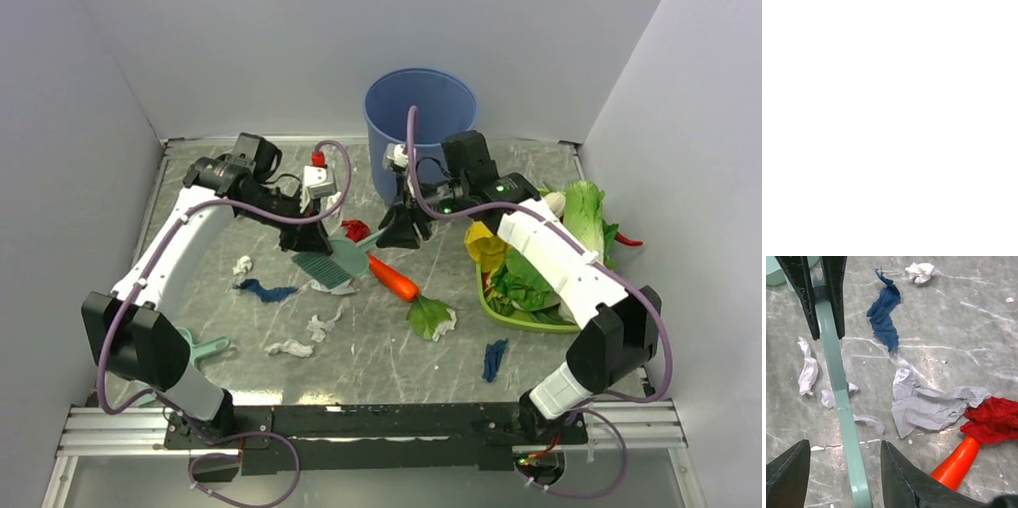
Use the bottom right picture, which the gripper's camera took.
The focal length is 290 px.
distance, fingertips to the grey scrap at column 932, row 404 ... 26.8 centimeters
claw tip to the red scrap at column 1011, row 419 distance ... 27.8 centimeters
